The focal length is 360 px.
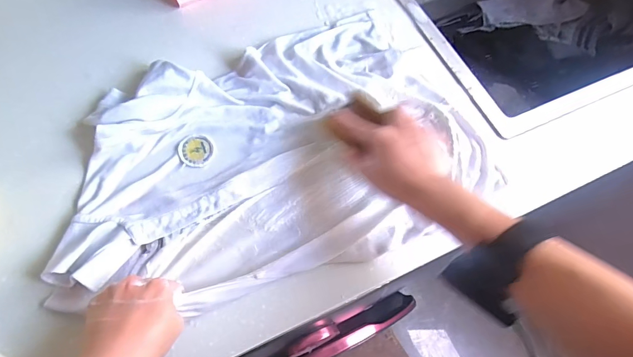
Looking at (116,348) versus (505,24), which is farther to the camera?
(505,24)

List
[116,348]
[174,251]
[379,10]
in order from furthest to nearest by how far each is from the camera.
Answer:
[379,10], [174,251], [116,348]

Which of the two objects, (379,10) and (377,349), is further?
(377,349)

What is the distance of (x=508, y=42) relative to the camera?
70.7 centimetres

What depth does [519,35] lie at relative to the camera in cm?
71.6

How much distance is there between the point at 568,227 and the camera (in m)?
1.485

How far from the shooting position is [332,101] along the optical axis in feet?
1.528

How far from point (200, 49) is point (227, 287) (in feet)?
1.061

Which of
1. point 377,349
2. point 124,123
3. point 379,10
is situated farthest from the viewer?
point 377,349

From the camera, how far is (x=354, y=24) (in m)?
0.531

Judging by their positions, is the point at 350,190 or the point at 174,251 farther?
the point at 350,190

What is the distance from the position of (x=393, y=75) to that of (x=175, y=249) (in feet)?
1.139

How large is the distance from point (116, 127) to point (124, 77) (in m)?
0.095

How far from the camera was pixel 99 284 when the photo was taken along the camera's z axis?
1.105ft

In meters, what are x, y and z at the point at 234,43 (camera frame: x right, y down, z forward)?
(-0.115, -0.187, 0.506)

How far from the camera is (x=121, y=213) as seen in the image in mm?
382

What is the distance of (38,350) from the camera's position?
333 mm

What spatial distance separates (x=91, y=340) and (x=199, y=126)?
0.254 m

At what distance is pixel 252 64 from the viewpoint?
469 millimetres

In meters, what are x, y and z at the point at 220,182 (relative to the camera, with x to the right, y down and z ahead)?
(-0.110, 0.004, 0.408)

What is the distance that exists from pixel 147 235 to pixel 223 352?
5.63 inches

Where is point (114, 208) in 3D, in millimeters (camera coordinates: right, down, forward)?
(-223, 34, 385)

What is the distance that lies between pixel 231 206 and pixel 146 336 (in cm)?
15.4
